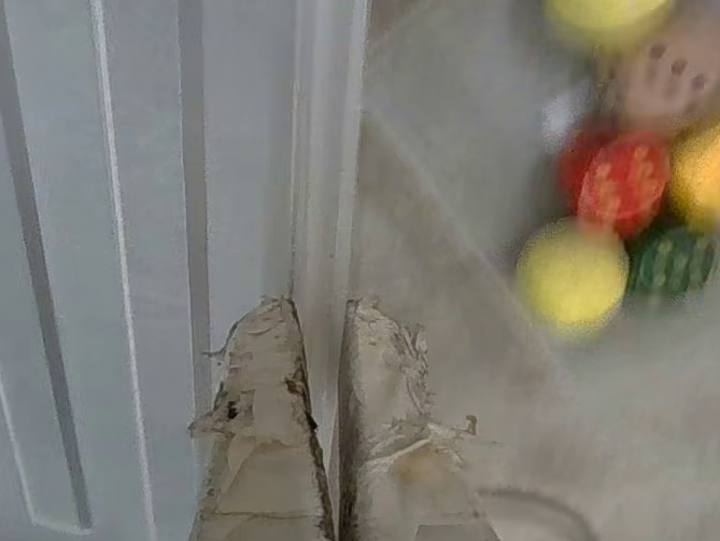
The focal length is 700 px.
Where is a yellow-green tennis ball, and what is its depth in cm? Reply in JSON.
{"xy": [574, 264], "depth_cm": 41.1}
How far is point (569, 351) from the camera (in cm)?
50.9
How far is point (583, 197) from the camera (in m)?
0.389
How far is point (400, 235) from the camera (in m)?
0.468
